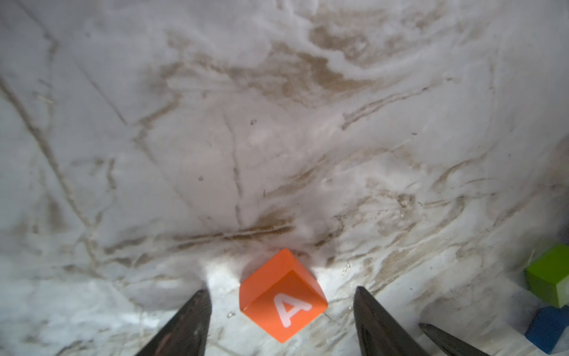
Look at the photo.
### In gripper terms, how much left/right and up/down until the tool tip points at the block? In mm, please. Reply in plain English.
The move is 0 millimeters to the right and 9 millimeters up.

